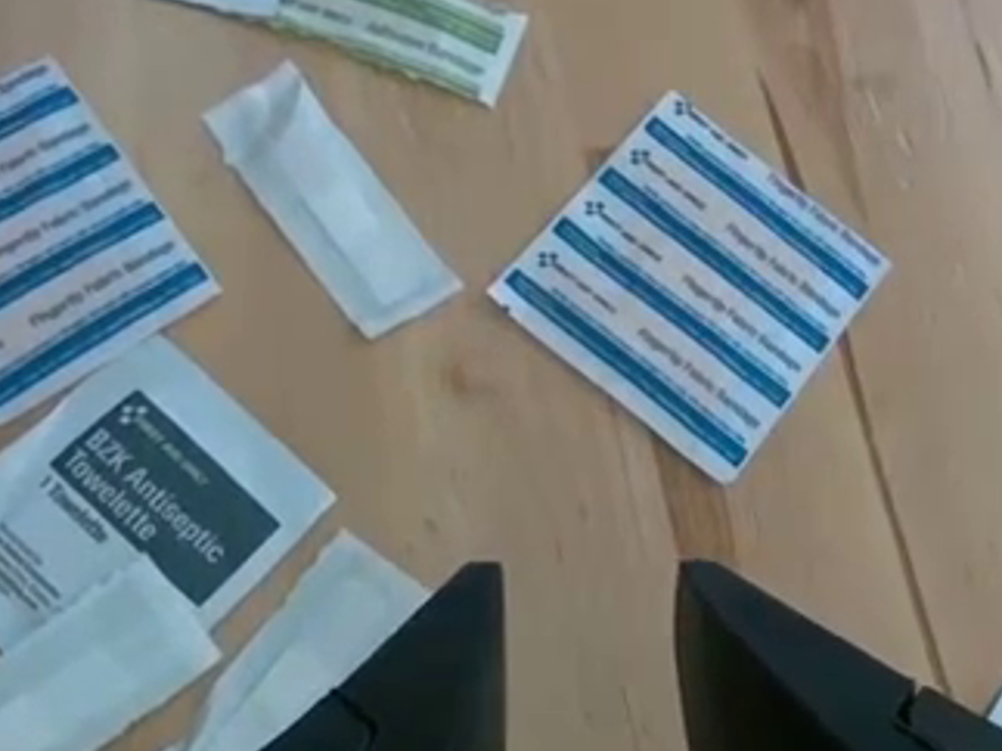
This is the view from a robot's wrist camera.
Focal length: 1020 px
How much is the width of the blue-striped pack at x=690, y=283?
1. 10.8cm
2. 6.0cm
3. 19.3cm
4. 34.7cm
2. 6.0cm
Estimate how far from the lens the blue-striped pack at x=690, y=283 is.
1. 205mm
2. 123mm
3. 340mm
1. 205mm
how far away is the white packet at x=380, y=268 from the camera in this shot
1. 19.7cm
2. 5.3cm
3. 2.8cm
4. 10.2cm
1. 19.7cm
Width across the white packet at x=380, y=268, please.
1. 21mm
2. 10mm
1. 21mm
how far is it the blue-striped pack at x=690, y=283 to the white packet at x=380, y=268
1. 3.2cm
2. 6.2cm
2. 6.2cm
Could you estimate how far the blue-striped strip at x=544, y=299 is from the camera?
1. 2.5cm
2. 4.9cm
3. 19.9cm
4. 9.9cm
3. 19.9cm
